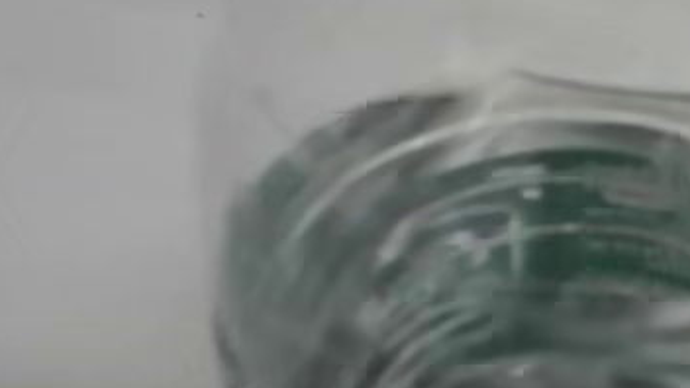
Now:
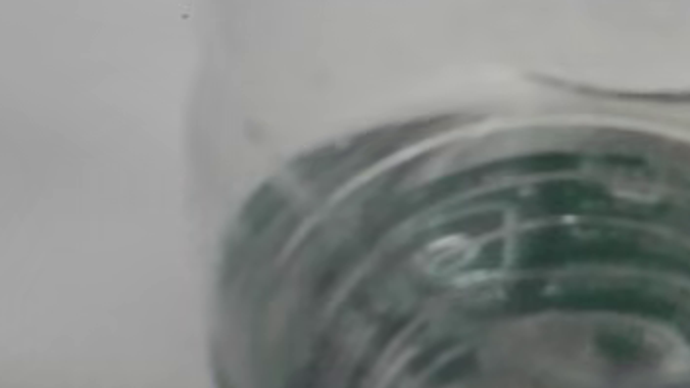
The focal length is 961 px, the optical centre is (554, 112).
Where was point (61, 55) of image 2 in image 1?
[74, 54]
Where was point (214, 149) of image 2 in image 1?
[223, 151]
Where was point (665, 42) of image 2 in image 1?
[671, 51]
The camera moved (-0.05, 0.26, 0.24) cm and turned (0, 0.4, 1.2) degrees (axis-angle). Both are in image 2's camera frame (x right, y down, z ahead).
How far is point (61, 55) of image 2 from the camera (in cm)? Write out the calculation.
Match in image 1: (74, 54)
Lens distortion: small
Corrected for the turn = (74, 54) rotated by (0, -0.4, -1.2) degrees = (64, 64)
Disparity in y = 64 - 55 = 9 px, too small to triangulate
Depth by eye: about 29.6 cm
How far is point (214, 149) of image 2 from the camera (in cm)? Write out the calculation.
Match in image 1: (223, 151)
Lens distortion: small
Corrected for the turn = (223, 151) rotated by (0, -0.4, -1.2) degrees = (216, 158)
Disparity in y = 158 - 149 = 9 px, too small to triangulate
Depth by eye: about 25.5 cm
